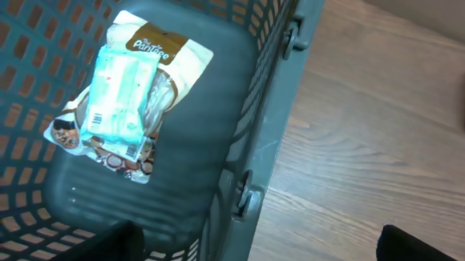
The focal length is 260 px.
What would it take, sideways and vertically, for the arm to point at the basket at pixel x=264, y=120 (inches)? Right by 0.2in / up by 0.6in
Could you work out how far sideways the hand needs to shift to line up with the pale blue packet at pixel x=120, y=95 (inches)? Left by 7.1in
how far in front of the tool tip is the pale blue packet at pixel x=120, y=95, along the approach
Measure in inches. 10.5in
